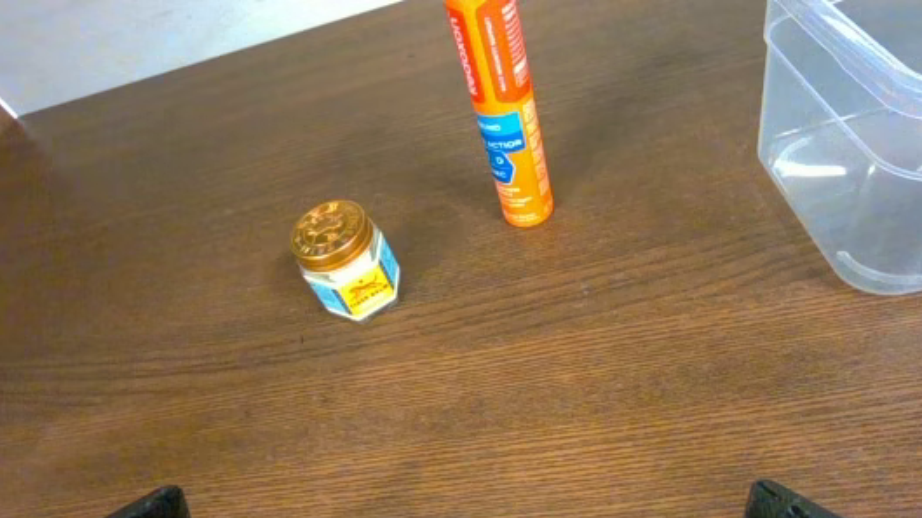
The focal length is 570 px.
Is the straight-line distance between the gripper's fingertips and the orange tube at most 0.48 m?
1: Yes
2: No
1
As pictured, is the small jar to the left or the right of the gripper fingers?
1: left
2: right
1
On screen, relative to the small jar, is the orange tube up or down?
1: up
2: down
1
